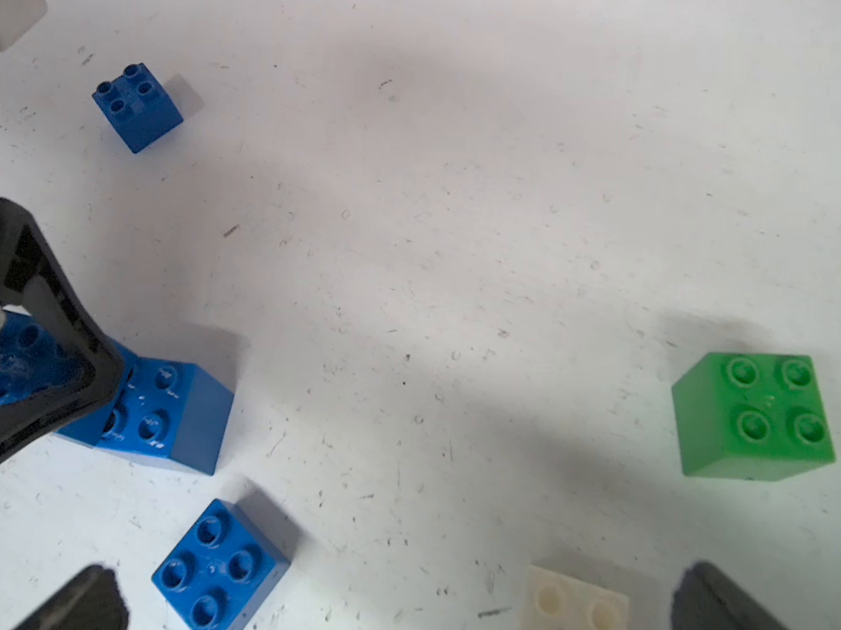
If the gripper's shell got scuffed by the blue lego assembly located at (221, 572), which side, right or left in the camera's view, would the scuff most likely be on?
left
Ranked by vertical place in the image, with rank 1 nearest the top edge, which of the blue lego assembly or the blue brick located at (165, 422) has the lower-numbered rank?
the blue brick
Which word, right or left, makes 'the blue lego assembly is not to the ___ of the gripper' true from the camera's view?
right
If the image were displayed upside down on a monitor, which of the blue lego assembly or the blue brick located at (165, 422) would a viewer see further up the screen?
the blue lego assembly
